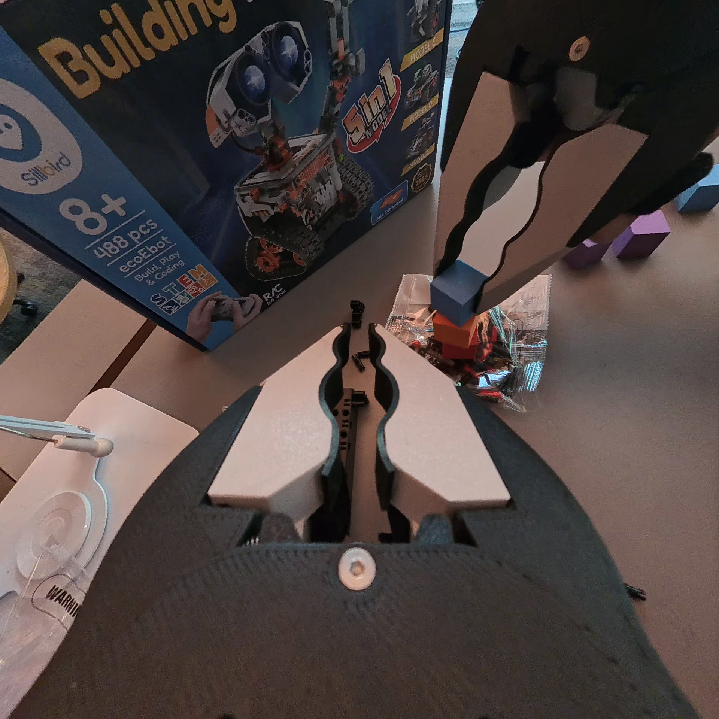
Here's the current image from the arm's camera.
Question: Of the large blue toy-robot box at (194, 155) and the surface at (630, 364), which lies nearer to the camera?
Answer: large blue toy-robot box at (194, 155)

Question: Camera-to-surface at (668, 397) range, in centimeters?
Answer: 20.6

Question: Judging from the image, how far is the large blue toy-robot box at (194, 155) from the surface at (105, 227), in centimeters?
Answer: 6.8

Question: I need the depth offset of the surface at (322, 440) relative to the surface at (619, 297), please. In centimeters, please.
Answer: -16.9

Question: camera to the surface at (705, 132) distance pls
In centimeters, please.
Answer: 9.1

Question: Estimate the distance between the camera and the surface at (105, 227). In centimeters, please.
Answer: 18.0

